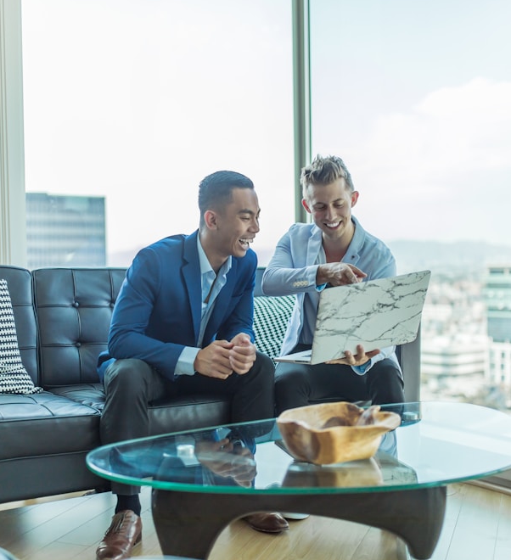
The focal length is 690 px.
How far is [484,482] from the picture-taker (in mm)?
2635

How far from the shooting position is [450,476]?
133cm

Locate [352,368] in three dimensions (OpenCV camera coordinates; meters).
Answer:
(0.32, 0.30, 2.32)

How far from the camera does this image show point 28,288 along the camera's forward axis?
261 centimetres

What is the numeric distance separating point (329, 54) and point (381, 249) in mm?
1480

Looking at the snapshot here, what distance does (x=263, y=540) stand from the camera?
205 centimetres

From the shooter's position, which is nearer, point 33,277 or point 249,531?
point 249,531

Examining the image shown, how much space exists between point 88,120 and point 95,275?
2.93ft

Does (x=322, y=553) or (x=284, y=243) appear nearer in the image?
(x=322, y=553)

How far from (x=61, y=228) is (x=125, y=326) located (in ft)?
3.90

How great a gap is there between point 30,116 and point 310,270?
5.12 feet

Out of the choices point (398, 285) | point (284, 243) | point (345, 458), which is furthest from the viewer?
point (284, 243)

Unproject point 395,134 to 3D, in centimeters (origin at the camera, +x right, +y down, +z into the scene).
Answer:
(63, -65, 309)

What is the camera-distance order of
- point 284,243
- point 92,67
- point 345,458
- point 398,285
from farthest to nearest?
point 92,67, point 284,243, point 398,285, point 345,458

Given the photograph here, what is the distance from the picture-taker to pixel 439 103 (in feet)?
9.50

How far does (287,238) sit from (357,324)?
777 mm

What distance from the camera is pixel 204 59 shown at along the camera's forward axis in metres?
3.57

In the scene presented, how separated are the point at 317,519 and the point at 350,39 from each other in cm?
226

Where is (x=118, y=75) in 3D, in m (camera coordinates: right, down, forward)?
(-0.65, -0.98, 3.31)

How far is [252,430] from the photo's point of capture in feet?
5.66

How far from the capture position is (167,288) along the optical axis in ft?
7.39

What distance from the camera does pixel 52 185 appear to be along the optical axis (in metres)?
3.16

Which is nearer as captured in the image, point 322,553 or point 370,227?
point 322,553
